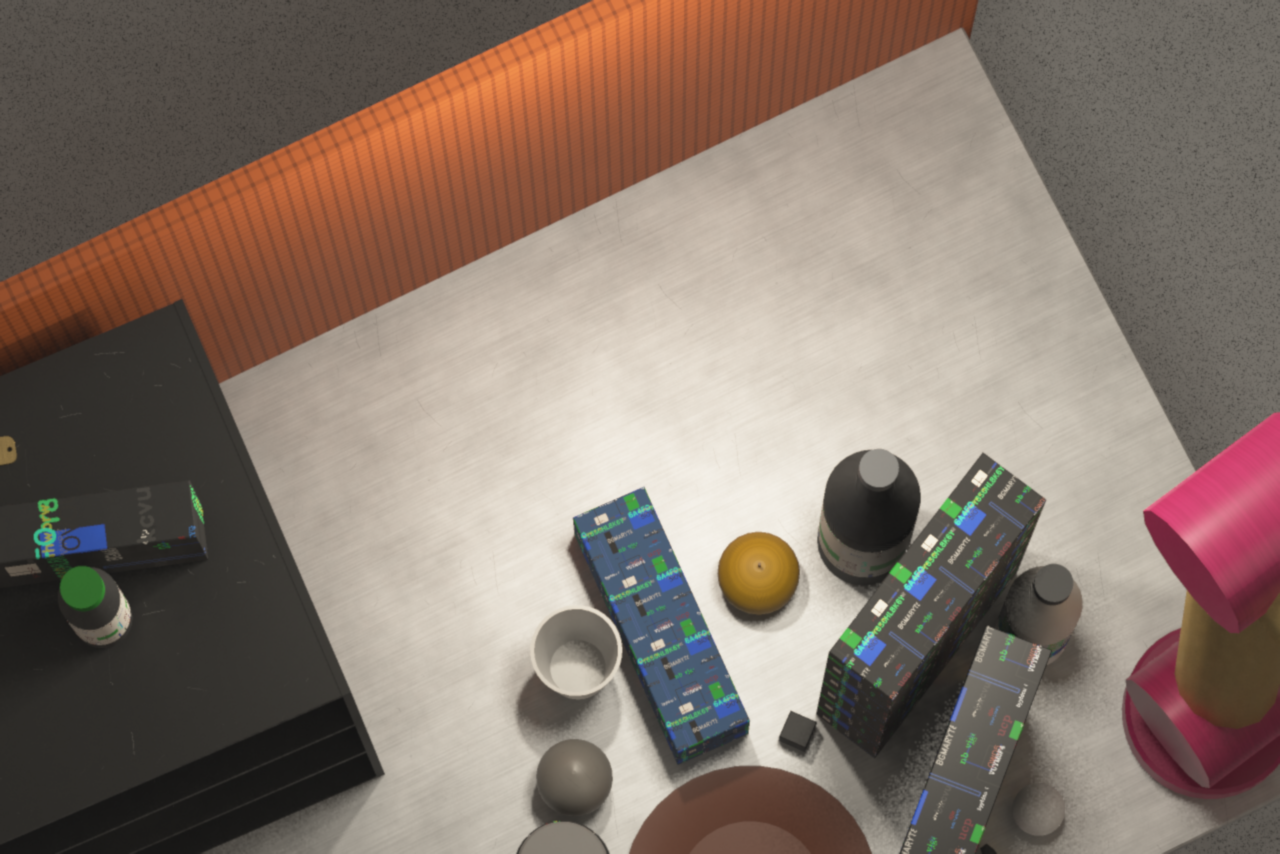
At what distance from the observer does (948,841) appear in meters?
3.67

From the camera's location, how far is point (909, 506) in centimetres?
379.8

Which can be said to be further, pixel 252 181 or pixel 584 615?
pixel 584 615

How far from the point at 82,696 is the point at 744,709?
0.61m

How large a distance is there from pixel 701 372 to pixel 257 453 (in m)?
0.37

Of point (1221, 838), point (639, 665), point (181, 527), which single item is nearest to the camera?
point (181, 527)

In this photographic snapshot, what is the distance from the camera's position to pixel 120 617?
3.48 meters

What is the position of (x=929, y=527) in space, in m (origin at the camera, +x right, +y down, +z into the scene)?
(0.219, 0.076, 3.679)

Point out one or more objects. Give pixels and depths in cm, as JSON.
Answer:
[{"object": "bottle", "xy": [867, 516], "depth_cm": 378.0}, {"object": "block", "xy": [797, 731], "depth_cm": 394.4}]

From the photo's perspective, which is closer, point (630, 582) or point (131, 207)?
point (630, 582)

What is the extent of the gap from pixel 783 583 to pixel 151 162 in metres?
1.10

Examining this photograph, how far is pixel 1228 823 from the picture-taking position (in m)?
3.96

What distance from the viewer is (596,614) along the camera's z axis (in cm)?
389.7

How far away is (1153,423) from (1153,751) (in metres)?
0.28

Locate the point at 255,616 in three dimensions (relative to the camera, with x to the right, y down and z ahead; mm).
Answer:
(-280, 138, 3544)

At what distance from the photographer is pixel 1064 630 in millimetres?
3836

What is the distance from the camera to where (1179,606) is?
3988 mm

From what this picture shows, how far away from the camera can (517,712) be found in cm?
397.2
